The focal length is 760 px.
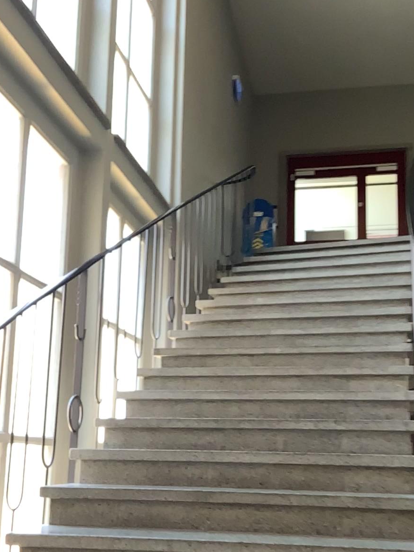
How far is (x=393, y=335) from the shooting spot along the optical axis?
4.70 metres

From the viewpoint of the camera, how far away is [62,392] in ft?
11.3

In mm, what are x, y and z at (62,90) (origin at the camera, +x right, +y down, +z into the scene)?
(-780, -998, 4176)

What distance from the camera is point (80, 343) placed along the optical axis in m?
3.54

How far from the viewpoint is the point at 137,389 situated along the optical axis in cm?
442

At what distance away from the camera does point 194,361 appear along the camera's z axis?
4673 mm

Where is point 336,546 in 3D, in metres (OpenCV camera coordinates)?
(0.46, 0.96, 2.66)

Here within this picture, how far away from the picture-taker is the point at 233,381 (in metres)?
4.35

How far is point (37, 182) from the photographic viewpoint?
4.41m

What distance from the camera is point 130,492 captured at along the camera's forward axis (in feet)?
10.7

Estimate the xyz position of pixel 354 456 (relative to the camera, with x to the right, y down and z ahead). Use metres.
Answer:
(0.68, 0.83, 3.46)

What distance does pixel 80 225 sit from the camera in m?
4.74
